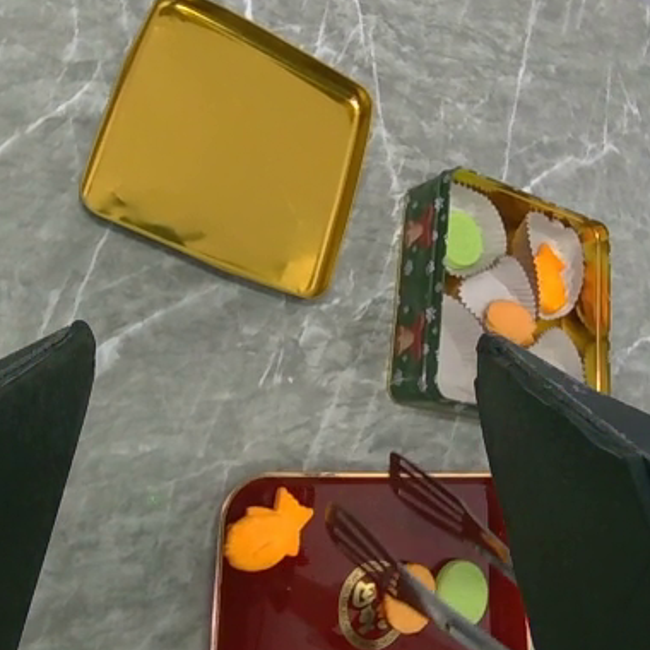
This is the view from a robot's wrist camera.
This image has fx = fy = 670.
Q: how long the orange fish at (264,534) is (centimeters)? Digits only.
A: 5.6
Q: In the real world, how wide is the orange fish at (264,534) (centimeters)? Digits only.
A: 3.8
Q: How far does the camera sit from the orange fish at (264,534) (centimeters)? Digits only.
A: 39.8
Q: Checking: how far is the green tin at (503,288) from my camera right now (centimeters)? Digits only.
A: 52.7
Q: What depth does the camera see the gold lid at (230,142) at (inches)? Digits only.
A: 18.1
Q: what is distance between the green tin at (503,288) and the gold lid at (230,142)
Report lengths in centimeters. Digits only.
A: 24.0
